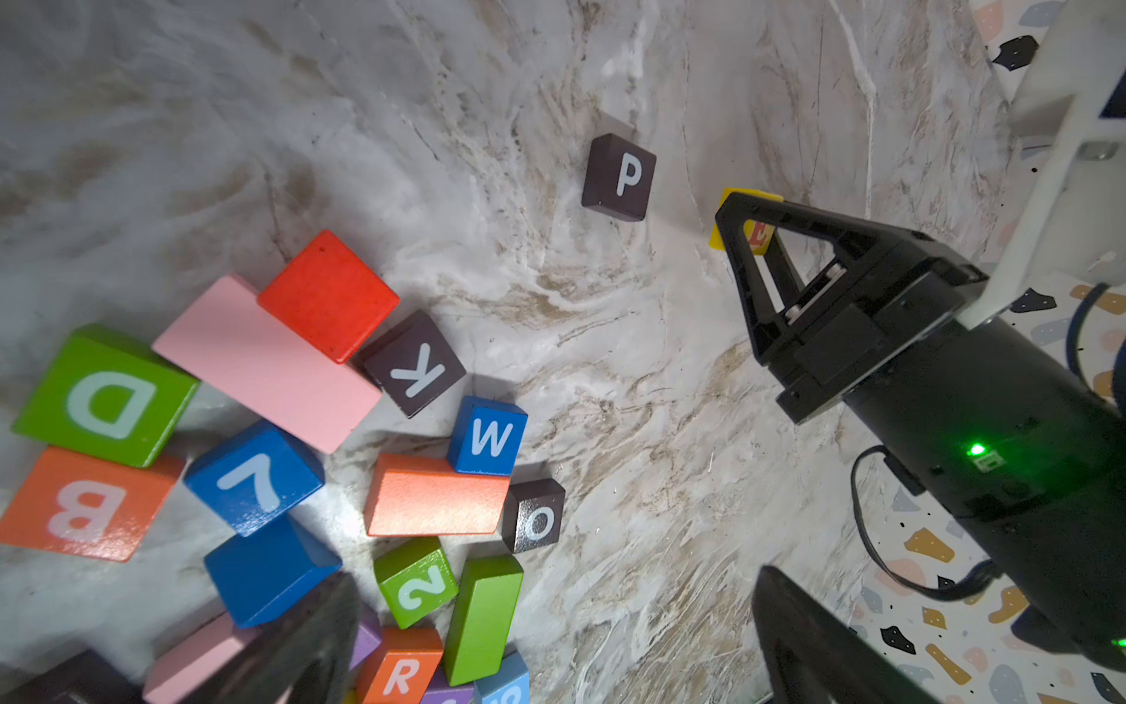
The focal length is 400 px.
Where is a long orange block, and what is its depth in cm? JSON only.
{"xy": [424, 500], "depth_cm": 17.1}
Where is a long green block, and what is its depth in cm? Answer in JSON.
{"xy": [490, 578], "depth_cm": 20.2}
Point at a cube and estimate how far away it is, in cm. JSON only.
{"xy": [412, 362], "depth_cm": 15.5}
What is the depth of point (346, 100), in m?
0.137
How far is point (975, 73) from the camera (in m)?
0.388
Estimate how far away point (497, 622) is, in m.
0.211
